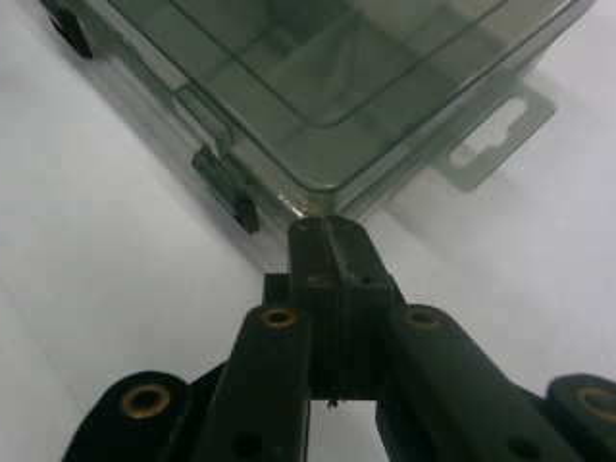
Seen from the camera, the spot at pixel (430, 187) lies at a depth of 6.4 in.
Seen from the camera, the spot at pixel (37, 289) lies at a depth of 6.1 in.
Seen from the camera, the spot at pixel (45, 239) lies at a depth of 6.4 in.
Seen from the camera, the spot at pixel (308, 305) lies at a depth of 3.1 in.
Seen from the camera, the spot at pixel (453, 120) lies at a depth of 4.9 in.
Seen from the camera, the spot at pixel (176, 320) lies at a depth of 5.9 in.
